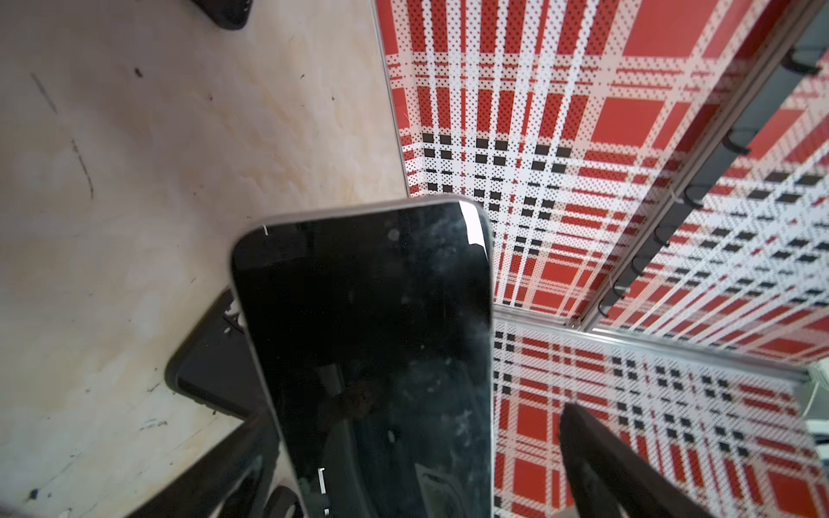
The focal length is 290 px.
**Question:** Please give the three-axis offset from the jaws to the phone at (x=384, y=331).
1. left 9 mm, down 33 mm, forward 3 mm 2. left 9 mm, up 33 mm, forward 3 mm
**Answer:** 2

